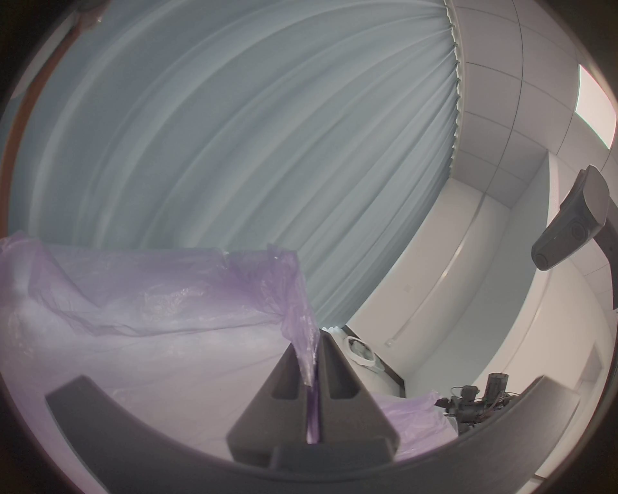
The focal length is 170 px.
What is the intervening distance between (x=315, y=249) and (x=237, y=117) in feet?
2.056

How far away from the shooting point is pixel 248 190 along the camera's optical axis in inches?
18.33

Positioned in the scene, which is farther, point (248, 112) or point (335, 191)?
point (335, 191)

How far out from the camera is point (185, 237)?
365 millimetres

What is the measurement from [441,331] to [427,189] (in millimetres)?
1545

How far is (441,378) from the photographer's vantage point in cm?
88.9

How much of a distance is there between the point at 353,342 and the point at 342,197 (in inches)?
64.00

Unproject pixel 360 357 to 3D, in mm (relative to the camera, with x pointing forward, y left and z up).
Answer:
(1385, -486, -1051)

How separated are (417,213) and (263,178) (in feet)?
5.391

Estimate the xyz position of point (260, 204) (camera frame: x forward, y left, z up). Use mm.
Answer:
(533, 160, 144)

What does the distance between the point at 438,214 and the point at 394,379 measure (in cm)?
204.0

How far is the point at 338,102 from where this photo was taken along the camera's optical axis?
425 mm

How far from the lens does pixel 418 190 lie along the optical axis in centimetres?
121.2

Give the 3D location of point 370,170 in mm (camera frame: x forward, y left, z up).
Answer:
(720, -292, 363)

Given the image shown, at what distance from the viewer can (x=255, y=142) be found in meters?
0.358

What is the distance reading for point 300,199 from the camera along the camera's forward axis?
0.551 metres

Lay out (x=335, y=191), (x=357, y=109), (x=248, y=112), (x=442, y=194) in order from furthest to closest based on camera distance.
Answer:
1. (x=442, y=194)
2. (x=335, y=191)
3. (x=357, y=109)
4. (x=248, y=112)

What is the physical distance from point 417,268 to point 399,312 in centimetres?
57.6

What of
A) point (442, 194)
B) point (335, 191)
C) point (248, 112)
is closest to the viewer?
point (248, 112)

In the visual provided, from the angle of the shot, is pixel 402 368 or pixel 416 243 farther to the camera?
pixel 416 243

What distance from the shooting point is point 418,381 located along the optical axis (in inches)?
45.26

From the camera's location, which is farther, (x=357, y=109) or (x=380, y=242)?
(x=380, y=242)

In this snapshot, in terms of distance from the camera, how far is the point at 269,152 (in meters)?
0.379
